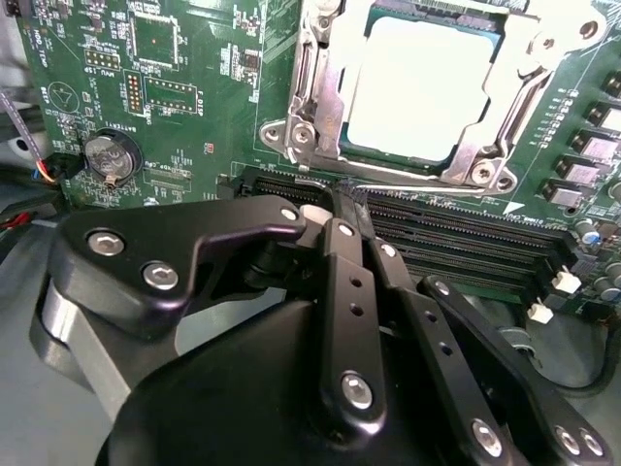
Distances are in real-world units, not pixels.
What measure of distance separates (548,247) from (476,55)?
92 mm

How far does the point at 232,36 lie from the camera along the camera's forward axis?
131 millimetres

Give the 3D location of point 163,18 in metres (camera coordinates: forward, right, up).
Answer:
(0.130, -0.050, 0.072)

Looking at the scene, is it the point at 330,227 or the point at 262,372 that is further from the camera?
the point at 330,227

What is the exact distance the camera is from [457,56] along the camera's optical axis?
12.0 centimetres

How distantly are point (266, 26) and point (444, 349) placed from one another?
0.113 m

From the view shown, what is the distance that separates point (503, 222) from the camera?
0.162 metres

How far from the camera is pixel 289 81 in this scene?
13.8 centimetres

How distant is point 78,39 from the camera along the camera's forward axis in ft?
0.451

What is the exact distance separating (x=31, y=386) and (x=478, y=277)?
181 millimetres

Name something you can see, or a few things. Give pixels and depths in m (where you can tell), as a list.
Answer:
- board [194, 126]: 0.153 m
- cover [331, 109]: 0.135 m
- thin wire lever [418, 188]
- cpu [418, 87]: 0.127 m

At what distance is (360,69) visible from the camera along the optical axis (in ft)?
0.414

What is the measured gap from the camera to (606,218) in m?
0.157

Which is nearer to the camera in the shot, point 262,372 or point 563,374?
point 262,372

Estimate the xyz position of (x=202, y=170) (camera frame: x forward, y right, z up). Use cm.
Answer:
(16.5, -4.6, 2.5)

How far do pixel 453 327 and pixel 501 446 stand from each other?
0.047m

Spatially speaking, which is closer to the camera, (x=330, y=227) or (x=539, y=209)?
(x=330, y=227)

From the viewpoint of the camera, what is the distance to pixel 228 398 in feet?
0.205
